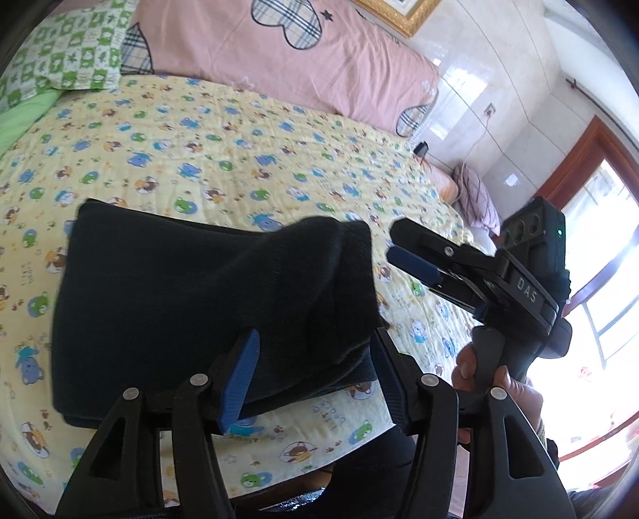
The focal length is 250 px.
Range to pixel (288, 157), in metres? Just the number.

0.405

What's the depth to pixel (474, 204), in metres? Just the number.

1.299

how far away is pixel (370, 429) from the camera in this shot
I need it in metres. Just the number.

0.190

nearer the camera? pixel (240, 117) or pixel (426, 451)

pixel (426, 451)

How distant is pixel (474, 204) from pixel (499, 162), in metres? Just the number.

0.634

